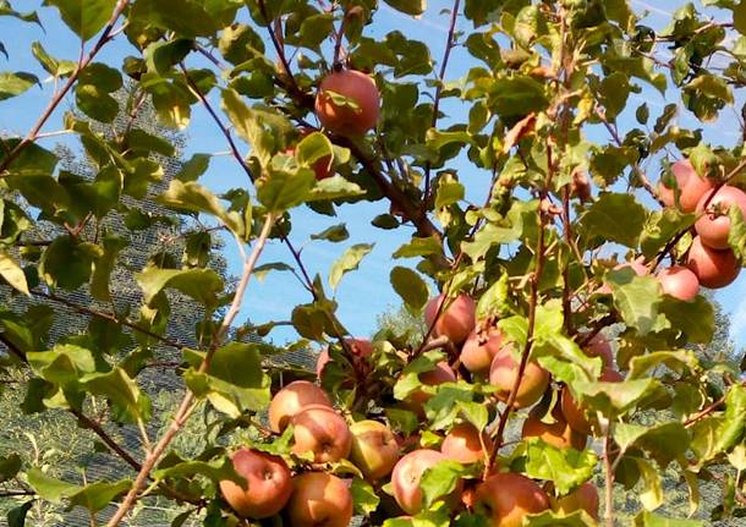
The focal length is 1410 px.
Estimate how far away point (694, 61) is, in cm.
190.9
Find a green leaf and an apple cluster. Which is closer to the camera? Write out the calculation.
Green leaf: pixel (181, 283), depth ≈ 138.4 cm
Apple cluster: pixel (707, 229), depth ≈ 156.1 cm
Compare the depths: 138.4 < 156.1
Answer: green leaf
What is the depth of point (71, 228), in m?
1.674
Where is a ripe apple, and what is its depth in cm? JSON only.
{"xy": [258, 484], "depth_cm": 147.9}
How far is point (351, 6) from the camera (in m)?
1.794
